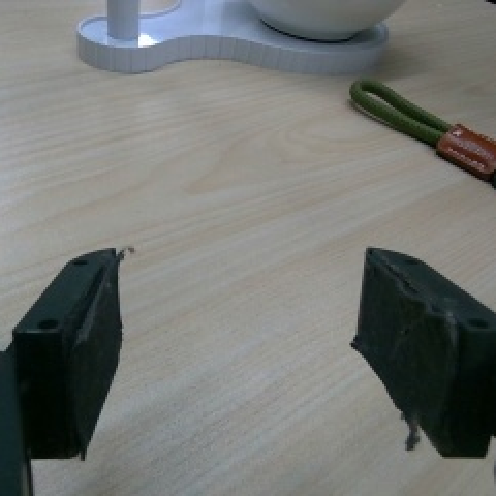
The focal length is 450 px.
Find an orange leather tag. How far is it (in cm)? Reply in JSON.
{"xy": [468, 149], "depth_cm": 23.9}
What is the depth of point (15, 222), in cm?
17.2
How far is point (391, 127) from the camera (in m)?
0.268
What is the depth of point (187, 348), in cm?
14.3
